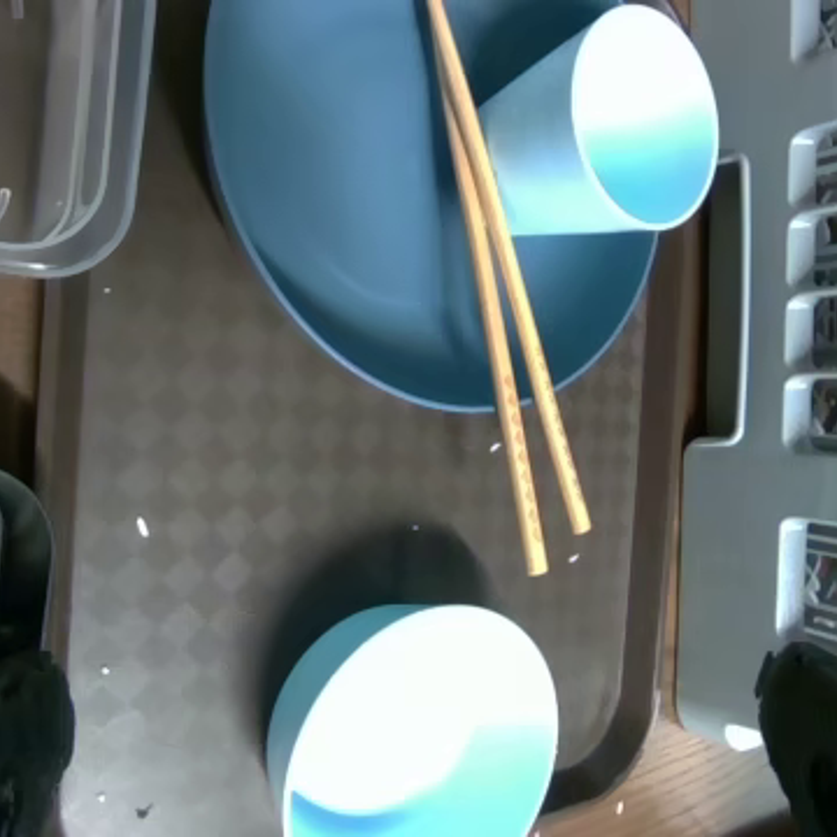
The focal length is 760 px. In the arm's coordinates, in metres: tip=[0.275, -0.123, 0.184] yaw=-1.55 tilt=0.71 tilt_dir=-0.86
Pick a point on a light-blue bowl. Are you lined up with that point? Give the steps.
Light-blue bowl: pixel (417, 710)
Going straight down, the gripper lands at: (94, 505)
Offset right in the image ≈ 0.128 m
Offset up in the image ≈ -0.096 m
Image right, in the arm's axes = (cos(yaw), sin(yaw)) = (cos(-1.55), sin(-1.55)) = (0.021, -1.000)
Image up, in the arm's axes = (-sin(yaw), cos(yaw)) = (1.000, 0.021)
Move = offset right × image right + offset up × image up = 0.128 × (0.021, -1.000) + (-0.096) × (1.000, 0.021) = (-0.093, -0.130) m
New position = tip + move = (0.275, -0.123) + (-0.093, -0.130) = (0.182, -0.253) m
Length of the move = √((-0.093)² + (-0.130)²) = 0.160 m
Lined up (within 0.02 m)? 0.160 ≥ 0.02, so no
